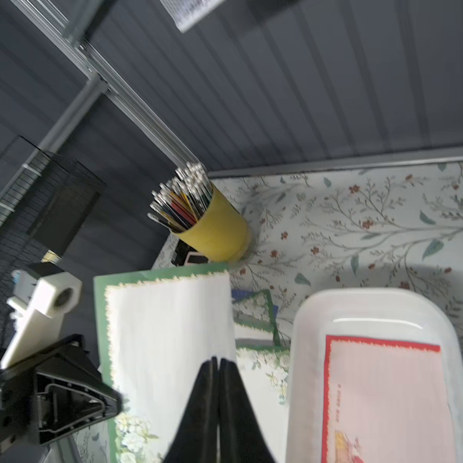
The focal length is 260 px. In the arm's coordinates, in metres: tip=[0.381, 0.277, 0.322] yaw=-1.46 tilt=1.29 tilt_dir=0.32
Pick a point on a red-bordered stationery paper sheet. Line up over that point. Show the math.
Red-bordered stationery paper sheet: pixel (385, 406)
Spot straight below the gripper: (223, 375)
Gap right in the picture ≈ 0.005 m
Gap up in the picture ≈ 0.038 m, after correcting for the viewing angle (in raw pixels, the point is below the landing spot)
Picture right, in the arm's axes = (cos(yaw), sin(yaw)) = (cos(-1.46), sin(-1.46)) = (0.111, -0.994)
Picture up, in the arm's axes = (-sin(yaw), cos(yaw)) = (0.994, 0.111)
Move = gap right × picture right + gap up × picture up = 0.005 × (0.111, -0.994) + 0.038 × (0.994, 0.111) = (0.038, -0.001) m
Target = tip + move = (0.381, 0.277) + (0.038, -0.001) = (0.419, 0.276) m
Distance to move = √(0.038² + (-0.001)²) = 0.038 m
Already lined up (within 0.02 m)? 0.038 ≥ 0.02, so no
